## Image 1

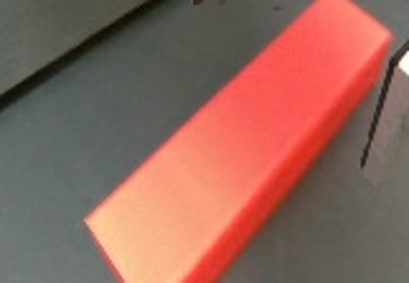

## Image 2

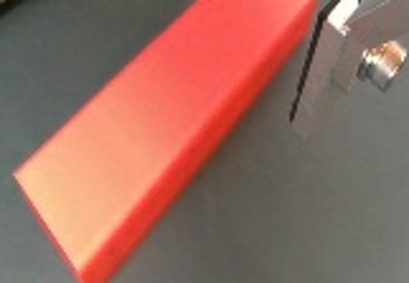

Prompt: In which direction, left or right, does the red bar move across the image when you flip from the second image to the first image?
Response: right

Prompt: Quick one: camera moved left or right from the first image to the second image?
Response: right

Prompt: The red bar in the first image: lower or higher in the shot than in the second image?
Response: lower

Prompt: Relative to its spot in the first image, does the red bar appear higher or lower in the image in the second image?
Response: higher

